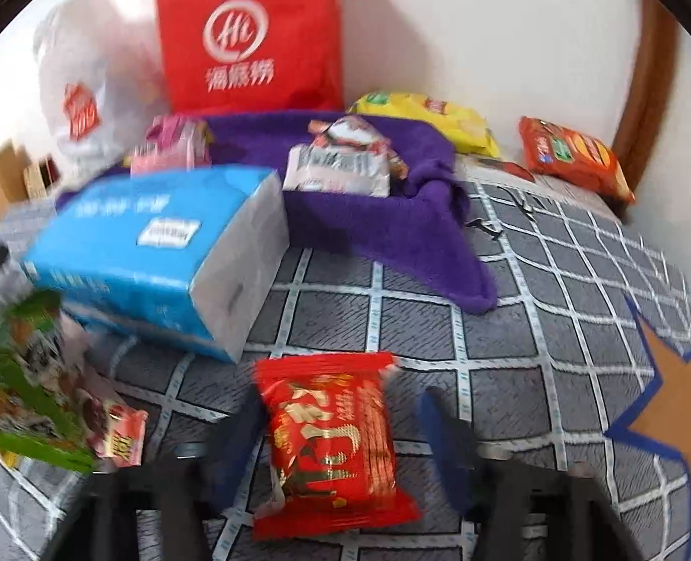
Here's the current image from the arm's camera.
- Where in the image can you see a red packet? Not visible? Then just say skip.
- (332, 442)
